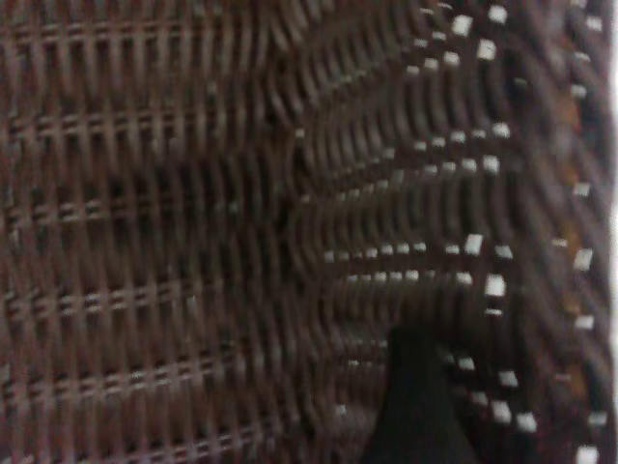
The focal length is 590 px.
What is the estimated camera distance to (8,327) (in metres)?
0.17
